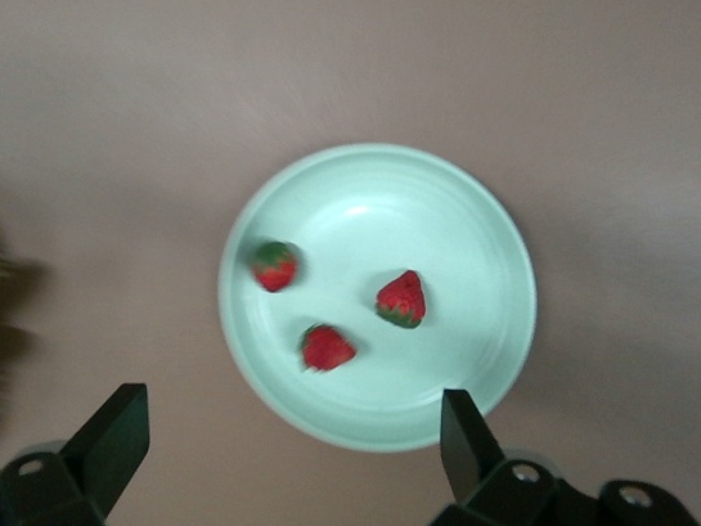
(1) Side of the strawberry at pixel (401,302) with respect to the end effector: left or right?
A. left
B. right
Solution: B.
(2) Please estimate how far the plate at pixel (369,212) lies ahead of the gripper tips along its pointing axis.
A. 0.244 metres
B. 0.174 metres
Solution: B.
(3) if the hand moves 0.2 metres straight ahead, does it still fall short of the strawberry at pixel (401,302)
A. Yes
B. No
Solution: B.
